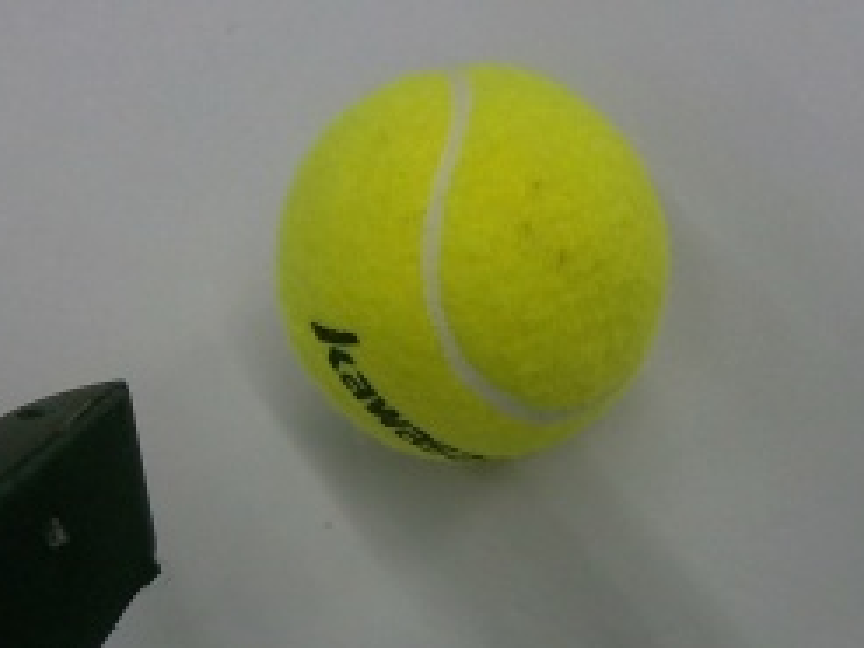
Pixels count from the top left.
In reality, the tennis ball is 2.4 inches wide.
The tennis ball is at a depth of 4.1 inches.
